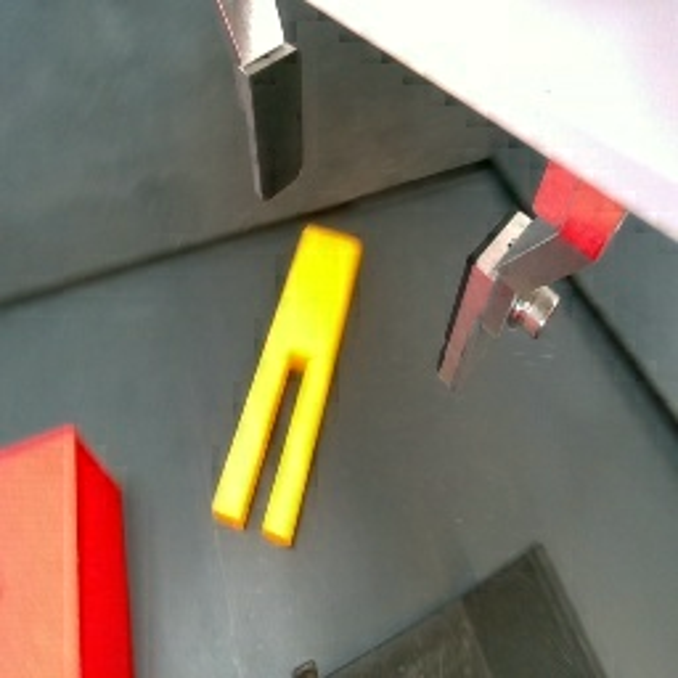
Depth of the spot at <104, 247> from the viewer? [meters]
0.264 m
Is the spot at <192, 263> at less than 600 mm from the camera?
yes
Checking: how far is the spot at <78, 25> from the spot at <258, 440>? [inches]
8.4 in
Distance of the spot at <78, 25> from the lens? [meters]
0.242 m
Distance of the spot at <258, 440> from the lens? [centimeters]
21.1 cm
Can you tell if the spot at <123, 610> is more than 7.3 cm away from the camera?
yes
